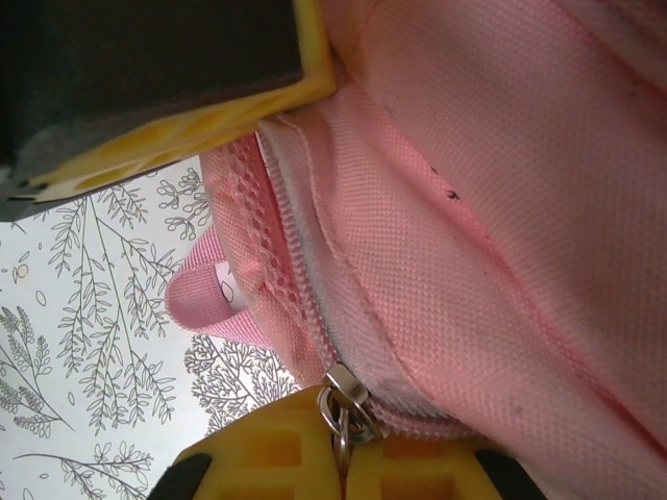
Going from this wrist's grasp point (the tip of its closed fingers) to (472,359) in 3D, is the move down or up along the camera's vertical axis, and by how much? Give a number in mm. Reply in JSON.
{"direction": "up", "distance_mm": 18}

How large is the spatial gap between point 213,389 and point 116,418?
0.045 meters

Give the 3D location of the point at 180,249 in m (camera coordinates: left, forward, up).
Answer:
(0.067, 0.176, 0.000)

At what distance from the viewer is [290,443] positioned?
0.071 metres

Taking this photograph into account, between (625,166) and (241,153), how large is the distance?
0.081m

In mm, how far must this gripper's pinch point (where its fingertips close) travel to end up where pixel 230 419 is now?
89

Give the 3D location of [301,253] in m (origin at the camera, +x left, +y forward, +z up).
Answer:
(0.008, 0.089, -0.001)

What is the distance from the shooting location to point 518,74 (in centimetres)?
6.6

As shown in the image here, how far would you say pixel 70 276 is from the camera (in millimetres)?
182

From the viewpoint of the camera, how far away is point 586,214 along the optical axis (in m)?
0.063

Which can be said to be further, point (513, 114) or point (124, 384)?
point (124, 384)

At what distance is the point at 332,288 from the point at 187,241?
116 millimetres

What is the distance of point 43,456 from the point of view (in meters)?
0.173

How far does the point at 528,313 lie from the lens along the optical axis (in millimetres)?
66

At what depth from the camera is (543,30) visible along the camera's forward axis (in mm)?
65

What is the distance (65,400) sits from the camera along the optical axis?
175 mm

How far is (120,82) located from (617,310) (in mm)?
72

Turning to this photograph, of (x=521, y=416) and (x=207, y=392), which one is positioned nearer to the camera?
(x=521, y=416)

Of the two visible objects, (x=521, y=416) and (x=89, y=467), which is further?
(x=89, y=467)

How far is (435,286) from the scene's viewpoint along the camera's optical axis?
0.069 m

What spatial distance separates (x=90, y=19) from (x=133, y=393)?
0.553 feet

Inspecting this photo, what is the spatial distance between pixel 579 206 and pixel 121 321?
0.177 meters

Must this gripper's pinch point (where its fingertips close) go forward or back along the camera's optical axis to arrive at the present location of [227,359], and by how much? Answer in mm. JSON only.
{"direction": "forward", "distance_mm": 73}

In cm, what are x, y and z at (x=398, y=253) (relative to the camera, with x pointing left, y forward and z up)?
(-1.1, 7.3, -0.1)

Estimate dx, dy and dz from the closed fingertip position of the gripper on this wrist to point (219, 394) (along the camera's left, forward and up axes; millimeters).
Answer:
(49, 72, -23)
